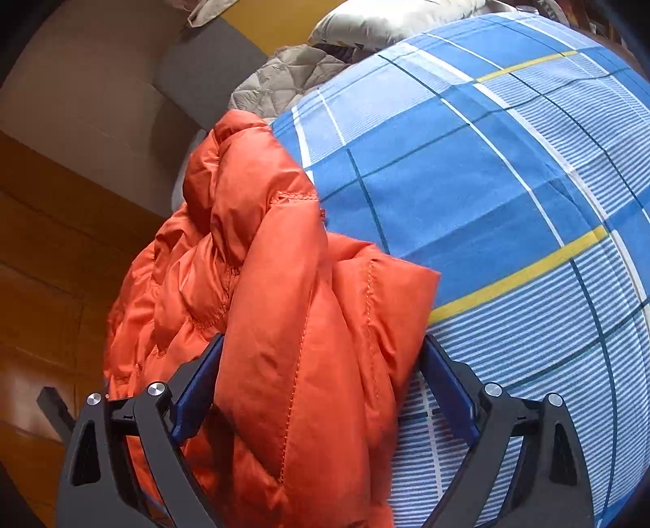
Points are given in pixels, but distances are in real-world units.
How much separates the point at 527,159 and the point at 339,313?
0.448 feet

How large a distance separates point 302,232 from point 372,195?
0.077m

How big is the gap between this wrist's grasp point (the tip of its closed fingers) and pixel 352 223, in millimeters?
75

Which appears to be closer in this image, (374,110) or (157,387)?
(157,387)

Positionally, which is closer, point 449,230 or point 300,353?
point 300,353

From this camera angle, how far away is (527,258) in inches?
3.57

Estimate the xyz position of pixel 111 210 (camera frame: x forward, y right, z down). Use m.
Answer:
(1.132, -1.342, -0.385)

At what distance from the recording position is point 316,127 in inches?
8.84

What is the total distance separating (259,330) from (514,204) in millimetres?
133

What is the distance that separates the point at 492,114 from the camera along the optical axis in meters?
0.117

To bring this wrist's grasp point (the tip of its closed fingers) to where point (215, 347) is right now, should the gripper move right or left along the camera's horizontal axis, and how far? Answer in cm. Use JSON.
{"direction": "left", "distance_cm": 4.7}

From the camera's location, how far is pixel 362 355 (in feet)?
0.295

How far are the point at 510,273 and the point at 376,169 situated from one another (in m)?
0.109

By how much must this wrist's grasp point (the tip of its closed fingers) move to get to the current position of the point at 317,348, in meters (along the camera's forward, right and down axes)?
(-0.048, -0.004, -0.011)

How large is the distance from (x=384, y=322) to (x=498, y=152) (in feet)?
0.400

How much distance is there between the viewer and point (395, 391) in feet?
0.297

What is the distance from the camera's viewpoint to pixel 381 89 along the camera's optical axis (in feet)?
0.616

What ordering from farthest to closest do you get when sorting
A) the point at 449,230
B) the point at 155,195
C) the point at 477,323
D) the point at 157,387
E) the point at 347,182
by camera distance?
the point at 155,195 → the point at 347,182 → the point at 449,230 → the point at 477,323 → the point at 157,387

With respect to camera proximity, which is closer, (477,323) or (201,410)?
(201,410)

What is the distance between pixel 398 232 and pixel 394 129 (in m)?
0.089

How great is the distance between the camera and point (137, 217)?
129.9 centimetres

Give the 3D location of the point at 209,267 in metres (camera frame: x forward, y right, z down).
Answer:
(0.134, -0.066, -0.003)

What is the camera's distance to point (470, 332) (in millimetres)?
99

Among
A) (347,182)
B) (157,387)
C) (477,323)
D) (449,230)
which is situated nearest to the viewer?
(157,387)

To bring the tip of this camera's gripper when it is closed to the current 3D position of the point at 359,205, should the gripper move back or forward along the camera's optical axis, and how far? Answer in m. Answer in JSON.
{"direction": "forward", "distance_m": 0.030}

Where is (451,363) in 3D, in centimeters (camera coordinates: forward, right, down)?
(8.1, 4.7, 3.4)

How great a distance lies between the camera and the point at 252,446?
71mm
